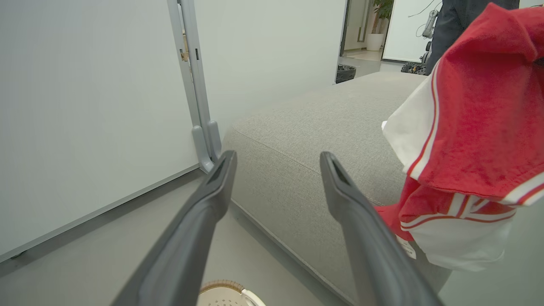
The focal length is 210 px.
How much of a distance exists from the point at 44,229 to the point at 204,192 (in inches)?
31.26

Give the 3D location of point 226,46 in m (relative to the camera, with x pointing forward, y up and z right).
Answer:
(0.757, 0.367, -0.168)

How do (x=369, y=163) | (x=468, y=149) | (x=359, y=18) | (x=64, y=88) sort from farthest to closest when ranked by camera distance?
1. (x=359, y=18)
2. (x=64, y=88)
3. (x=369, y=163)
4. (x=468, y=149)

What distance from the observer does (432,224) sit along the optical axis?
0.678 feet

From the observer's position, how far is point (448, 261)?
220 millimetres

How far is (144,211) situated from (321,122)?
677 mm

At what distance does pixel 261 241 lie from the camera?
62.4 centimetres

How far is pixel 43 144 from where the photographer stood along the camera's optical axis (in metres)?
0.485

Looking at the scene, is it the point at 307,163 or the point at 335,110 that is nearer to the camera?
the point at 307,163

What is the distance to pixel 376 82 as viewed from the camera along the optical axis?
810 mm

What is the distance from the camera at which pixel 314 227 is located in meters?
0.383

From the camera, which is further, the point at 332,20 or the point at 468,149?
the point at 332,20

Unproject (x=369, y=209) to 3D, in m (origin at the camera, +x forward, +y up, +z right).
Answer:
(0.072, -0.022, 0.034)

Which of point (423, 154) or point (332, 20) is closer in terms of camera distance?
point (423, 154)

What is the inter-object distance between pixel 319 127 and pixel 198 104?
486mm

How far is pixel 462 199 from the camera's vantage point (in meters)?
0.174

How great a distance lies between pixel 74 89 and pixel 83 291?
513mm

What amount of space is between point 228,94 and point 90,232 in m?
0.668

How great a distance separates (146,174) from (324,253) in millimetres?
627

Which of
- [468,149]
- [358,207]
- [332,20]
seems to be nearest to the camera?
[358,207]

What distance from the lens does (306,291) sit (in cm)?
50.4

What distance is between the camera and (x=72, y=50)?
46.9 centimetres

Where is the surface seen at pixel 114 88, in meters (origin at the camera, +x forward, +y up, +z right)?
(0.560, 0.159, -0.434)
